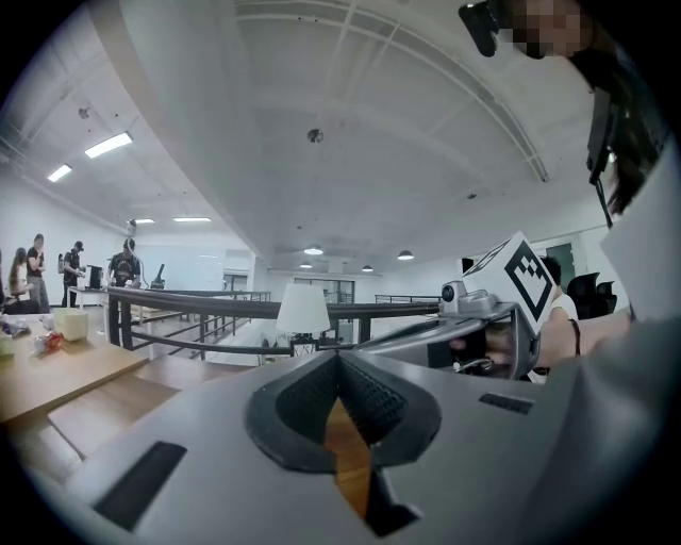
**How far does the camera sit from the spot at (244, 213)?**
Around 2.335 meters.

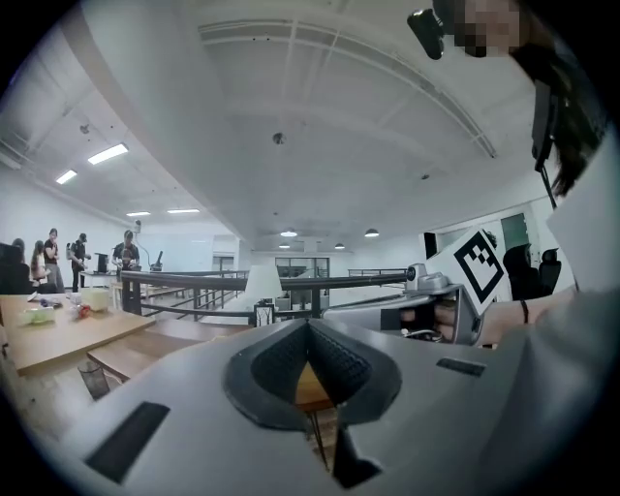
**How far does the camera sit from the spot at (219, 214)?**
Around 2.479 meters.

